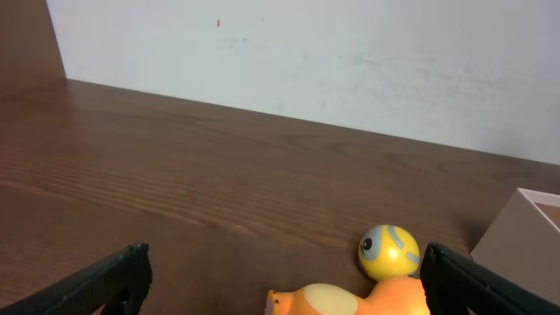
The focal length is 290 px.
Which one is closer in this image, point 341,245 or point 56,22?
point 341,245

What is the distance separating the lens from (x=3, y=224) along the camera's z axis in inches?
11.59

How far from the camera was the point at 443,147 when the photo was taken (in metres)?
0.59

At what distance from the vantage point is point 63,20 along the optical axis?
58.7 cm

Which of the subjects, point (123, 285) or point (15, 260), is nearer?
point (123, 285)

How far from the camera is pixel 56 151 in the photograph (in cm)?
41.2

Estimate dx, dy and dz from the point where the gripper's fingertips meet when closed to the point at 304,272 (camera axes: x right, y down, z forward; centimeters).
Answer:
(2.4, 8.4, 19.7)

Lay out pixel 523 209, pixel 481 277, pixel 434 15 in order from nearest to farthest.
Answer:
pixel 481 277
pixel 523 209
pixel 434 15

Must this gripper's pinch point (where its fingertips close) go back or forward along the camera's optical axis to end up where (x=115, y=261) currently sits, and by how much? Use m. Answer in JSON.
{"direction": "back", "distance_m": 0.017}

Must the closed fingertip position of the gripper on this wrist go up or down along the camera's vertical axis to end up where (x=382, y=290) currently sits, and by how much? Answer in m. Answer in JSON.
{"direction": "down", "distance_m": 0.071}

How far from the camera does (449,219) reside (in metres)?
0.40

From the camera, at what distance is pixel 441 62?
52.3cm

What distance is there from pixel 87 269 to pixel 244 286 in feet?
0.72

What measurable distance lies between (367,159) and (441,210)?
145mm

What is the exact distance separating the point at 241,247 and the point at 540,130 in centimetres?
63.4

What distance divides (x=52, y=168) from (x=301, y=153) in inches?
14.35

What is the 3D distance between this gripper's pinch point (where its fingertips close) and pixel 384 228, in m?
0.21

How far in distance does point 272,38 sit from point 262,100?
4.96 inches

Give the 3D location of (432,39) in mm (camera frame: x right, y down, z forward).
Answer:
(270, -213, 506)

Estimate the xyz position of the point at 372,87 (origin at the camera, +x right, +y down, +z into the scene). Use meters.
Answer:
(0.179, -0.142, 0.564)

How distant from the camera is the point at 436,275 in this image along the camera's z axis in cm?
8.8

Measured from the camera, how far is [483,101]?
1.799 ft

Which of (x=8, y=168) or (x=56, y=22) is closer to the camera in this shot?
(x=8, y=168)

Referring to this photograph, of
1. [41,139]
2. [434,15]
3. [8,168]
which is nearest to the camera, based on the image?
[8,168]

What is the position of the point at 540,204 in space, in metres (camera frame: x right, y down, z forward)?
(0.246, 0.044, 0.268)

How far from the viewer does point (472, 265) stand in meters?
0.08

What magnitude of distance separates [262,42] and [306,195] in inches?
12.79
